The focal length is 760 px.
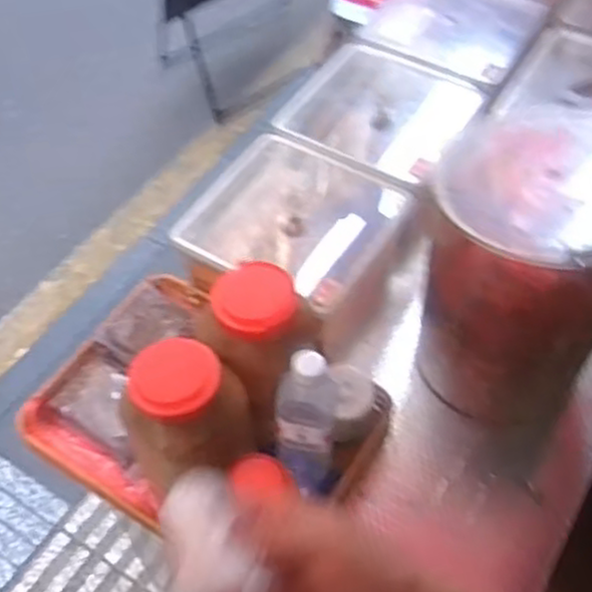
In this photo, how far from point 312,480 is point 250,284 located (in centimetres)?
25.6

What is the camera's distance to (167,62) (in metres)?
2.542

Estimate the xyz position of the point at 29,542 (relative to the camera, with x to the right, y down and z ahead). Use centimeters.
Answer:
(-56.0, 51.8, 159.1)

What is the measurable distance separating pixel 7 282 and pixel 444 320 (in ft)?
5.569

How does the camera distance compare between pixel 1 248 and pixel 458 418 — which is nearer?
pixel 458 418

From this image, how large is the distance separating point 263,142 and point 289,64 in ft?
6.080

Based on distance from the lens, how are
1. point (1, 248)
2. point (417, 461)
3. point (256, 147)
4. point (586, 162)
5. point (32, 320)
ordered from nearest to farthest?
point (586, 162) < point (417, 461) < point (256, 147) < point (32, 320) < point (1, 248)

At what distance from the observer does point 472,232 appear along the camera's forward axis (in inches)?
29.58

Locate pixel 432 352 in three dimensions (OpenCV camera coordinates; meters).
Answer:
(0.171, 0.071, 0.957)

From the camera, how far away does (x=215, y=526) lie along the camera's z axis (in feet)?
1.027

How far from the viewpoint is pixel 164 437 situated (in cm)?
75.0

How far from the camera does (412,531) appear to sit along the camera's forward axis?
0.905 m

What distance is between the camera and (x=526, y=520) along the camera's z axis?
2.961ft

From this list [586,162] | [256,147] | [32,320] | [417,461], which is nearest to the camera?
[586,162]

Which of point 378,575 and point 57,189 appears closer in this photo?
point 378,575

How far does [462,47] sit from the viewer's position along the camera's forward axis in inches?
49.79

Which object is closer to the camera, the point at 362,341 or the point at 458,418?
the point at 458,418

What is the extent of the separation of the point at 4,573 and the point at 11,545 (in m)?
0.056

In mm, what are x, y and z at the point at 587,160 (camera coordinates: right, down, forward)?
(307, -142, 803)

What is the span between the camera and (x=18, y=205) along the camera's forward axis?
2.441 meters

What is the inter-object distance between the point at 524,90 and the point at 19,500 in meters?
1.311

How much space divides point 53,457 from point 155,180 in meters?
1.645

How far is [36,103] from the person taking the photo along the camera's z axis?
2717 millimetres
